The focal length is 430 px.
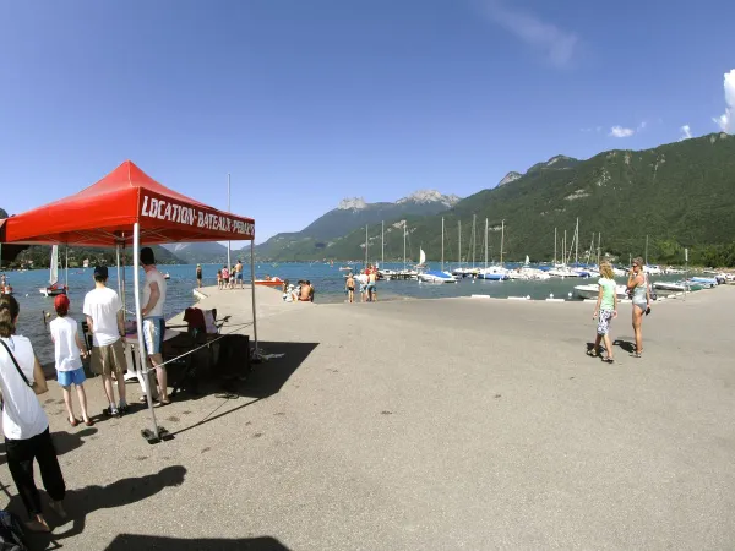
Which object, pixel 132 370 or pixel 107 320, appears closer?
pixel 107 320

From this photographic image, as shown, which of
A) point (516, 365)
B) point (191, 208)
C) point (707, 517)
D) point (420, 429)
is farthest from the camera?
point (516, 365)

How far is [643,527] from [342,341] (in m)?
7.76

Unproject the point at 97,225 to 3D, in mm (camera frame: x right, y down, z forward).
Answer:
(-3249, -597, 5133)

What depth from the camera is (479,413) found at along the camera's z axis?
5469 millimetres

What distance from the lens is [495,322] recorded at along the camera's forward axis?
44.5 ft

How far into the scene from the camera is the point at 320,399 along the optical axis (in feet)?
20.0

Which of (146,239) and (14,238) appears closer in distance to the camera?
(14,238)

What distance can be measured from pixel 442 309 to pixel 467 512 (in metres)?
14.7

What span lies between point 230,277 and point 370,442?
26.9 metres

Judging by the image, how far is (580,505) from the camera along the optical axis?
3.41 m

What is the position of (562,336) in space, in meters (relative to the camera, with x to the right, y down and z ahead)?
(5.03, 1.56, 10.99)

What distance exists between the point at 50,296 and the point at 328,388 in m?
43.8

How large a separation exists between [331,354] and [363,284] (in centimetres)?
1320

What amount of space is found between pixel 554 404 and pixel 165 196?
5755 mm

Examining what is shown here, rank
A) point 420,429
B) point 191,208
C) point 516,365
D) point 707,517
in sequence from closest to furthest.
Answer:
1. point 707,517
2. point 420,429
3. point 191,208
4. point 516,365

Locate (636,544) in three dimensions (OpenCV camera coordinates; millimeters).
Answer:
(1855, 1855, 2943)

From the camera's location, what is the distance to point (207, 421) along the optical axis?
531 cm

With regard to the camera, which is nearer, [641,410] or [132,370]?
[641,410]

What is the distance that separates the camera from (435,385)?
673cm

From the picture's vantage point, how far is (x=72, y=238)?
842cm

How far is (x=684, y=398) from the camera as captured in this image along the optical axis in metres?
5.98

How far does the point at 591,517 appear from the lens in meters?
3.25
